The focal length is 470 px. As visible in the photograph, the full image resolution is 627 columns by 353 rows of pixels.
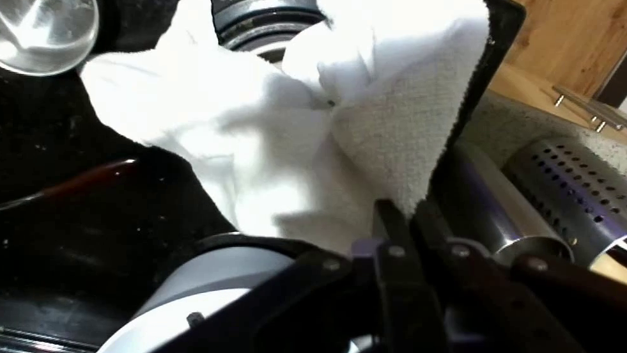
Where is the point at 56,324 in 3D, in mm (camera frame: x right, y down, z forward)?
(-315, 182, 576)

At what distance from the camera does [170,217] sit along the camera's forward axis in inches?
20.19

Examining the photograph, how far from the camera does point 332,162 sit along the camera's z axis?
0.17 m

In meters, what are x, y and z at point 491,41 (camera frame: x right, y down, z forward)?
(0.166, -0.126, 0.440)

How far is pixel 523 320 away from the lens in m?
0.09

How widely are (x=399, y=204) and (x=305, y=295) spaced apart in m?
0.06

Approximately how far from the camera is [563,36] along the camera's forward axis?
5.200 ft

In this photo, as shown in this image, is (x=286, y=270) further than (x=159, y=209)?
No

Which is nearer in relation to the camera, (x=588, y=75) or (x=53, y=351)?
(x=53, y=351)

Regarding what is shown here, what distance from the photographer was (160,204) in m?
0.50

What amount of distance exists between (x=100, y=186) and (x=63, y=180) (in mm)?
36

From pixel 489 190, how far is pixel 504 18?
164 millimetres

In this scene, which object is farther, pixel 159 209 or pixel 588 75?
pixel 588 75

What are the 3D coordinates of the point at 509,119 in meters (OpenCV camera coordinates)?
(0.230, -0.067, 0.552)

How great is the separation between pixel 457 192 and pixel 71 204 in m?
0.41

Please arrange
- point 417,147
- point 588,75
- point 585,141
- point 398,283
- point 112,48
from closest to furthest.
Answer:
1. point 398,283
2. point 417,147
3. point 112,48
4. point 585,141
5. point 588,75

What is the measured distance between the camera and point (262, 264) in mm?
463

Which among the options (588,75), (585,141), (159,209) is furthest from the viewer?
(588,75)

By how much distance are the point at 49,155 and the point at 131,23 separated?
0.16 metres

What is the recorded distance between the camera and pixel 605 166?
50.7 cm

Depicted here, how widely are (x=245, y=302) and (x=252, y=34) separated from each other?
1.124 ft

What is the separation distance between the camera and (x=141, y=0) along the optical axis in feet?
1.32

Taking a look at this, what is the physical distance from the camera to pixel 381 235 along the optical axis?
5.65 inches
